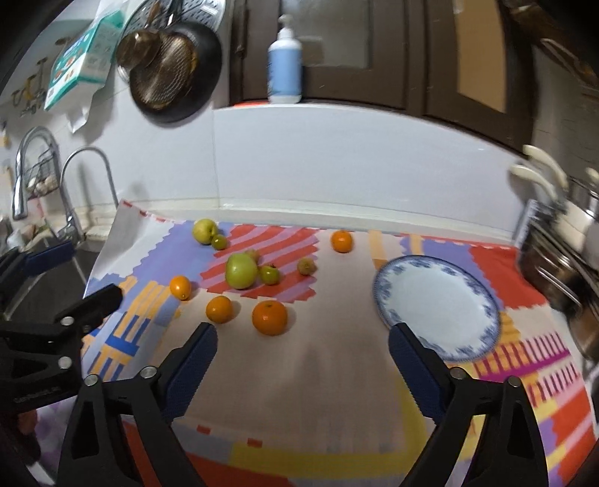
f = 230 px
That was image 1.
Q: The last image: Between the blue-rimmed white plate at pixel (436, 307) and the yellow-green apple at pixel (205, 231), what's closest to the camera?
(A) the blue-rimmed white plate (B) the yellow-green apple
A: (A) the blue-rimmed white plate
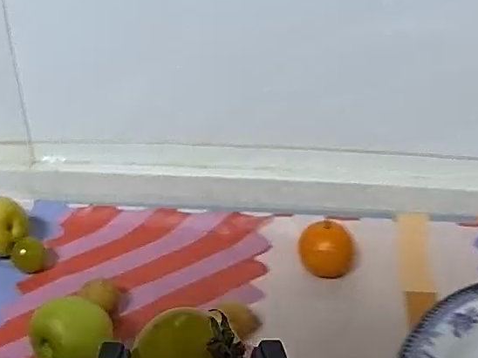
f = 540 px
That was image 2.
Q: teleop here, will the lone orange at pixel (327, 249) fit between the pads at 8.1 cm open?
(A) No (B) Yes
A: (B) Yes
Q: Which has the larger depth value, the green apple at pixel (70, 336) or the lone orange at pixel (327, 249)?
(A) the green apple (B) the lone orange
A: (B) the lone orange
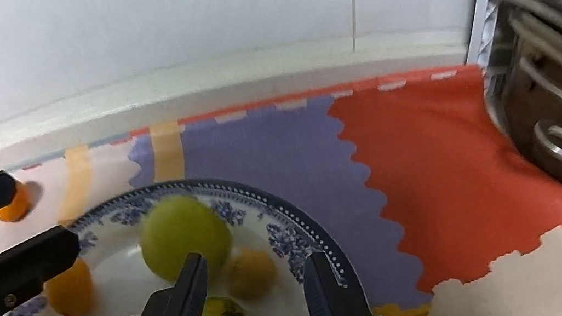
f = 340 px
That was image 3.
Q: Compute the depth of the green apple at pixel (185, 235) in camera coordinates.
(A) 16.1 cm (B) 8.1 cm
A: (A) 16.1 cm
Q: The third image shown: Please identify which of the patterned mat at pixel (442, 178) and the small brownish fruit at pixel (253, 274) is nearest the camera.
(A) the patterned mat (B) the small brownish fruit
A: (B) the small brownish fruit
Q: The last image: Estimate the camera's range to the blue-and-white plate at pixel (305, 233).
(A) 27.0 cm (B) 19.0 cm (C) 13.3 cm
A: (B) 19.0 cm
